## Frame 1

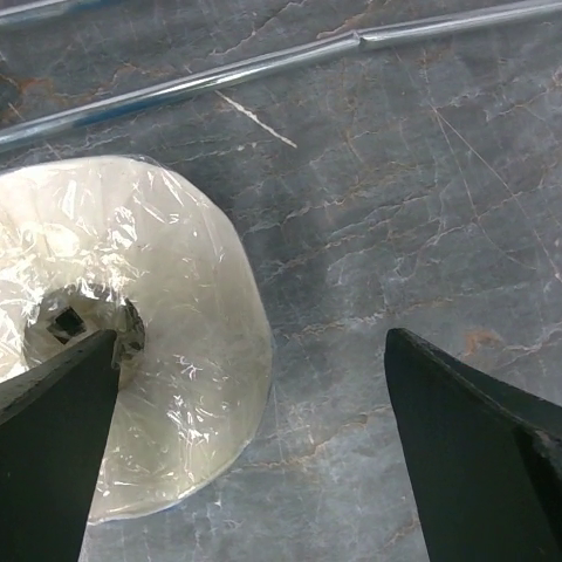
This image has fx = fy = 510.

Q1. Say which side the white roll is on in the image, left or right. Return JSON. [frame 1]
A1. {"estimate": "left"}

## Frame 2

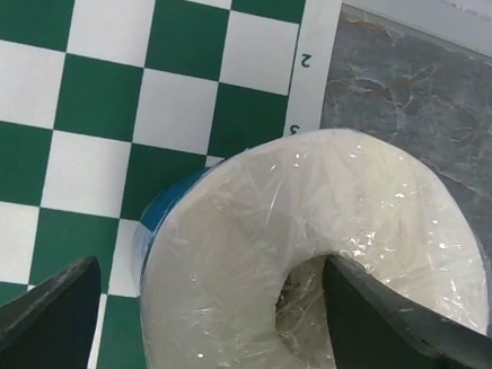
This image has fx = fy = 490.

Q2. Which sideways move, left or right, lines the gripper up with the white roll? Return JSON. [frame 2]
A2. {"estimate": "right"}

